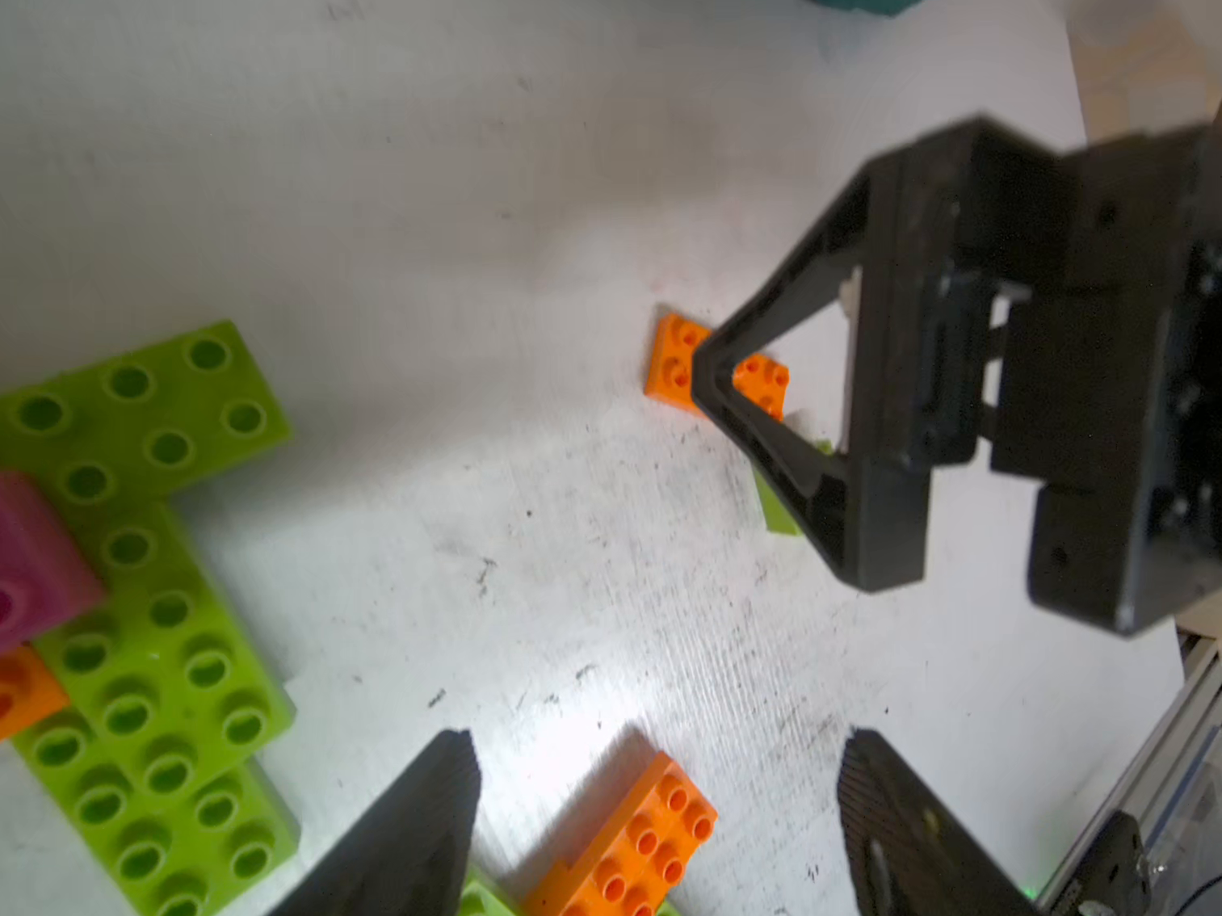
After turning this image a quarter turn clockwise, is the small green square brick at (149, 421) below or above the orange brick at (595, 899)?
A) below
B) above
B
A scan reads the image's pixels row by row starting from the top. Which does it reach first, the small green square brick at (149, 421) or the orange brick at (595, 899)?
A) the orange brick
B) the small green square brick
B
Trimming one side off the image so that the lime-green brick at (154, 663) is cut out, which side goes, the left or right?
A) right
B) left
B
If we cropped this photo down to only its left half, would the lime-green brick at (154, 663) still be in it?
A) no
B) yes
B
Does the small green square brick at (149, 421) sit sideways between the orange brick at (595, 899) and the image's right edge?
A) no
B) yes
A
